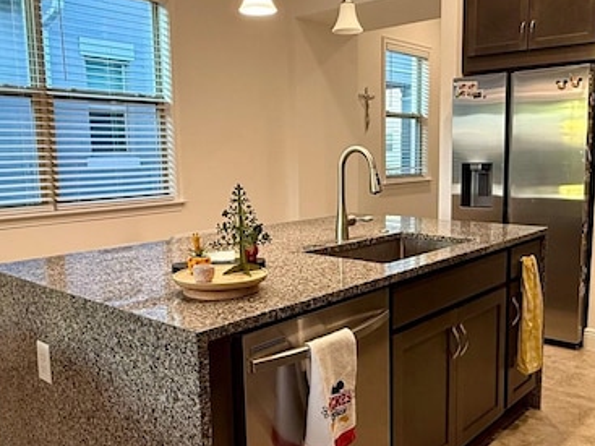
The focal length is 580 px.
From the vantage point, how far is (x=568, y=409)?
284cm

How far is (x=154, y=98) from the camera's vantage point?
4221mm

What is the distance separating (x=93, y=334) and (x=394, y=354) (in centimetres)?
90

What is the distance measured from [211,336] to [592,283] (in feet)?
10.3

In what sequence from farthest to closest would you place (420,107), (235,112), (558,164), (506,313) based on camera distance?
(420,107)
(235,112)
(558,164)
(506,313)

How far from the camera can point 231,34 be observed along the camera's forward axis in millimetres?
4685

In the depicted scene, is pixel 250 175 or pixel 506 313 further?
pixel 250 175

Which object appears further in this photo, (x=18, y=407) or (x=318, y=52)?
(x=318, y=52)

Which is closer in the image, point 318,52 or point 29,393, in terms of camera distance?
point 29,393

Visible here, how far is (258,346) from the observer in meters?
1.39

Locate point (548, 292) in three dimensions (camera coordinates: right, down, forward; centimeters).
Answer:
(164, 46, 375)

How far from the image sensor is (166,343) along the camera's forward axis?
4.34 ft

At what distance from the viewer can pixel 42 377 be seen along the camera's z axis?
1.78 meters

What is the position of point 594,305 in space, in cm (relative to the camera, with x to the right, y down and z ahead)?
(190, 53, 365)

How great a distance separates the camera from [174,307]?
1.46 m

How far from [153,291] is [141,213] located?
2.68 metres

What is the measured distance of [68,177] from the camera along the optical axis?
3.82 meters

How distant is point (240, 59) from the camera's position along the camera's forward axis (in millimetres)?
4774

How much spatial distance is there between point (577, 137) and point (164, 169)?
2.82 metres

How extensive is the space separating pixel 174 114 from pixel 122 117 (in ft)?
1.28

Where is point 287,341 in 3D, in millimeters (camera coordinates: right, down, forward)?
(-23, 297, 1466)

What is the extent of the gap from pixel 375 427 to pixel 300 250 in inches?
29.9

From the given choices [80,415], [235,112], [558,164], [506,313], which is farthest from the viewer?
[235,112]
